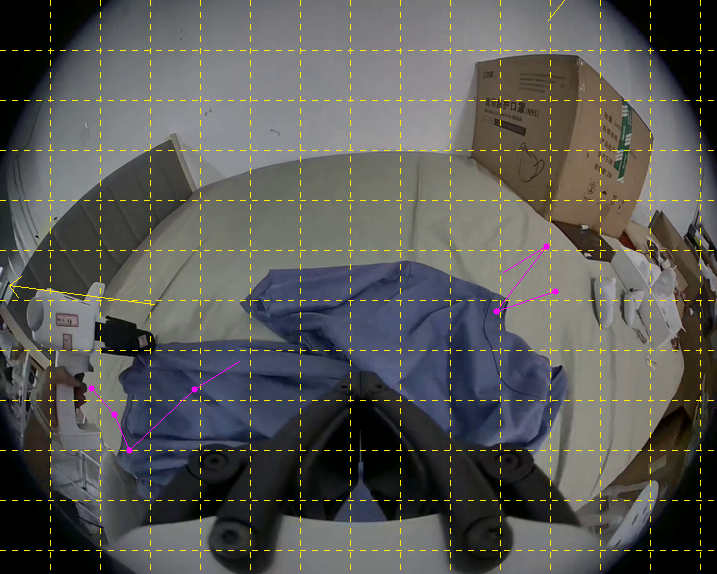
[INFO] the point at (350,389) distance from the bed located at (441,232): 351 mm.
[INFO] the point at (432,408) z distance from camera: 172 mm.
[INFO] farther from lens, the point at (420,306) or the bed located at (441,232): The bed located at (441,232).
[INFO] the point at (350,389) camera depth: 90 mm.
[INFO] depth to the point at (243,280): 326 mm.
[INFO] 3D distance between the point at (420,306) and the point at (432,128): 923 mm.
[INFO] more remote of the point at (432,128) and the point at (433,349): The point at (432,128).
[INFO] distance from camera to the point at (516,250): 324 mm.
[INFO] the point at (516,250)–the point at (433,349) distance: 282 mm.
